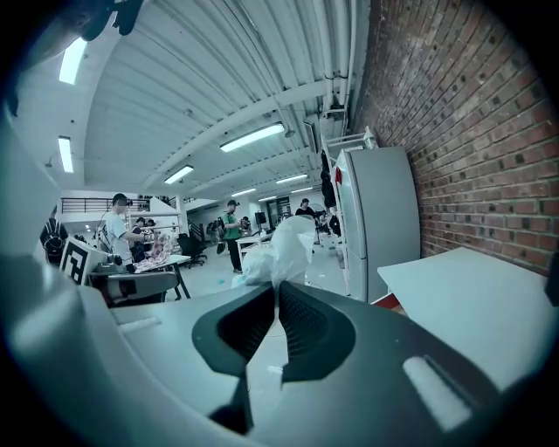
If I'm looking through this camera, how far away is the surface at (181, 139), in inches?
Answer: 79.0
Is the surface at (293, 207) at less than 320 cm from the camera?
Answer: No
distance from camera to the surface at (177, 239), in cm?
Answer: 356.1
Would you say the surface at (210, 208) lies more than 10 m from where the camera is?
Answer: No
